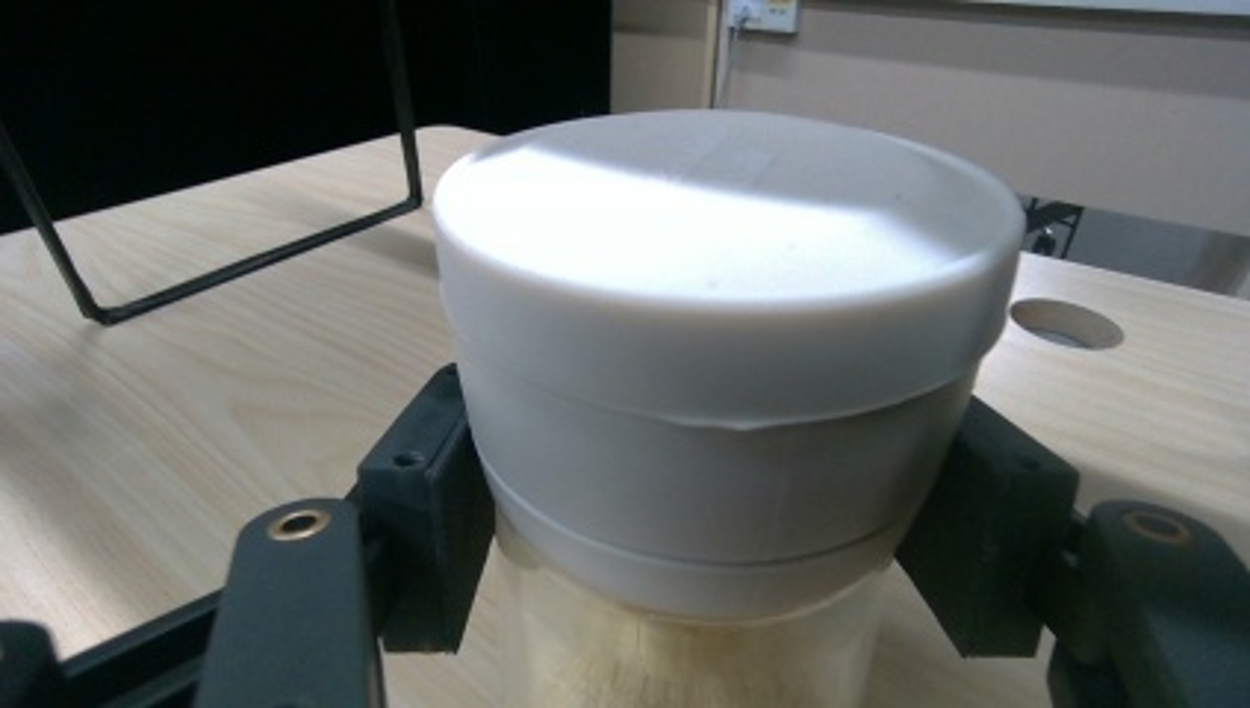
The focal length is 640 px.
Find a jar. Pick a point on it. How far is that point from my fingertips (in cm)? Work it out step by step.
Where the fingertips would meet: pixel (674, 391), depth ≈ 11.2 cm
Jar: pixel (723, 355), depth ≈ 5.4 cm
Ahead = object depth − fingertip depth = 5.4 − 11.2 = -5.8 cm
Right of the fingertips ≈ -0.1 cm
Down from the fingertips ≈ -0.6 cm
Straight-line distance = √(ahead² + right² + down²) = √((-5.8)² + (-0.1)² + (-0.6)²) = 5.8 cm
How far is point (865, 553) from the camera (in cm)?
7.2
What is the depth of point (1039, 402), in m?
0.282
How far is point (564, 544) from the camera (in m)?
0.071
